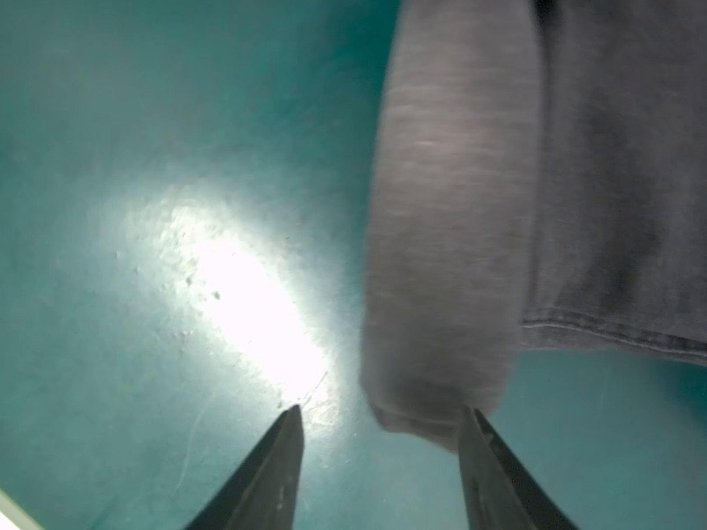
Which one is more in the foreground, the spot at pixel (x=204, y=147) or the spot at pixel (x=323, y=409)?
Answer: The spot at pixel (x=204, y=147)
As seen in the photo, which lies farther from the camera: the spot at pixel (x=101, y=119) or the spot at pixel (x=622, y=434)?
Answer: The spot at pixel (x=622, y=434)
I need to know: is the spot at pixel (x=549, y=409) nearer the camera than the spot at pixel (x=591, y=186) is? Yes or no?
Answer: No
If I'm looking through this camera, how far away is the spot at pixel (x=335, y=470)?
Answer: 17.9 cm
